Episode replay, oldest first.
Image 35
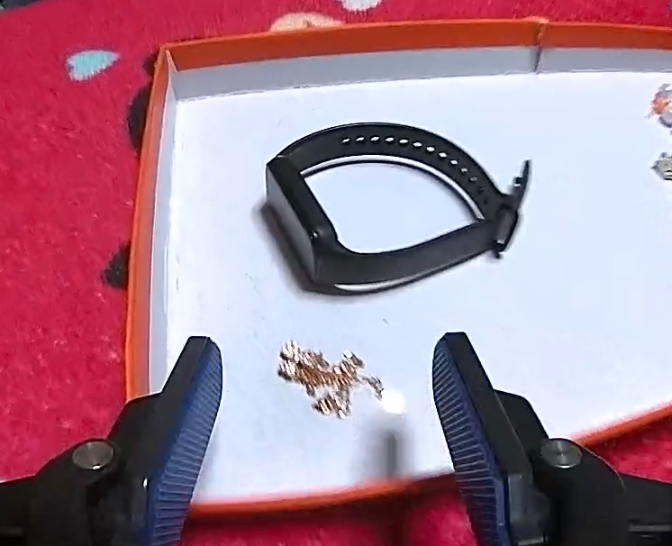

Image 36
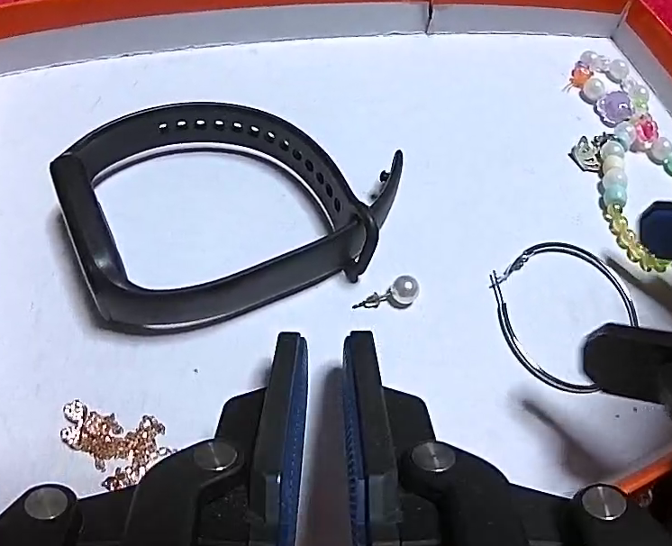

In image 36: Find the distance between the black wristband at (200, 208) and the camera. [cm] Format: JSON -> {"value_cm": 16.0}
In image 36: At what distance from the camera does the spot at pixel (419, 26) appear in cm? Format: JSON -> {"value_cm": 21.4}
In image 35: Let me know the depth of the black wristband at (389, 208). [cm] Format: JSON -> {"value_cm": 20.8}
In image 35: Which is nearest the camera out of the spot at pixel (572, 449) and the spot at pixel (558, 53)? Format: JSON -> {"value": "spot at pixel (572, 449)"}
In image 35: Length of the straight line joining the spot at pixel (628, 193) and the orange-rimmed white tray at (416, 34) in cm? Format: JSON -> {"value_cm": 12.1}
